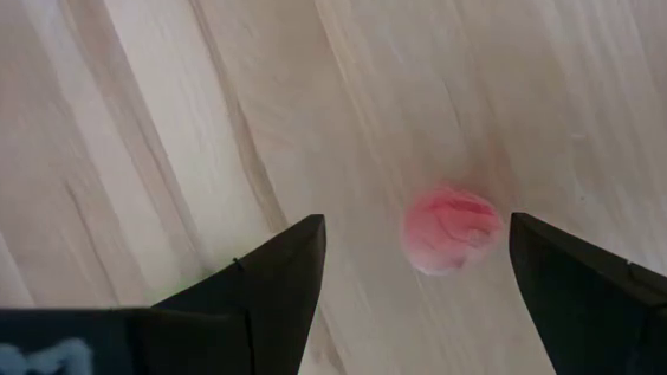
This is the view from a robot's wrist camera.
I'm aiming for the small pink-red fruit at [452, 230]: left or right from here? right
